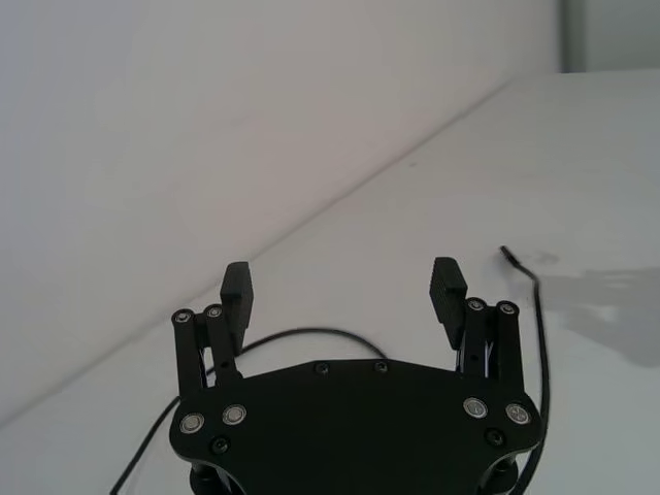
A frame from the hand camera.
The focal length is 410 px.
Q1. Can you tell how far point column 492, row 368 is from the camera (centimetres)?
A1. 13.3

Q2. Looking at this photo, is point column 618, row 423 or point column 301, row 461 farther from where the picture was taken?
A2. point column 618, row 423

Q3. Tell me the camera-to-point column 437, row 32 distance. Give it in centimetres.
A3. 71.3

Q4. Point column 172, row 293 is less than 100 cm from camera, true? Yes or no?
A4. Yes

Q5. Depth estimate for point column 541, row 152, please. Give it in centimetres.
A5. 60.3

